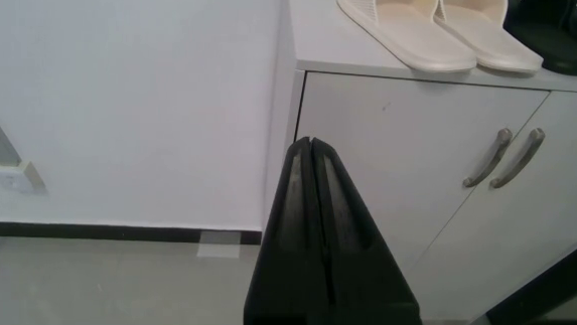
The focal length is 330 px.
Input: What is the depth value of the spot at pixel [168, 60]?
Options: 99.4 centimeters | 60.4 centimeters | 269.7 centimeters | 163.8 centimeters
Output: 60.4 centimeters
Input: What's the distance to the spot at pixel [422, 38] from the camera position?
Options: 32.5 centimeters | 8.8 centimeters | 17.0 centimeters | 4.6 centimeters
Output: 32.5 centimeters
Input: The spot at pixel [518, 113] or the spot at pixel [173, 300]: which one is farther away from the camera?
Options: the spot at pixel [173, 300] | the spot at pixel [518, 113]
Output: the spot at pixel [173, 300]
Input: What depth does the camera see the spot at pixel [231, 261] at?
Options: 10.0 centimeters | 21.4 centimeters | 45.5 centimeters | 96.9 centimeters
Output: 96.9 centimeters
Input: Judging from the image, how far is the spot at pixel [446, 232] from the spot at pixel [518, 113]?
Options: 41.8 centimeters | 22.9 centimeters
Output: 22.9 centimeters
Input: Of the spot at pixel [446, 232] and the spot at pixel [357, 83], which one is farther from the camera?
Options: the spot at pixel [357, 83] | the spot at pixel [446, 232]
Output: the spot at pixel [446, 232]
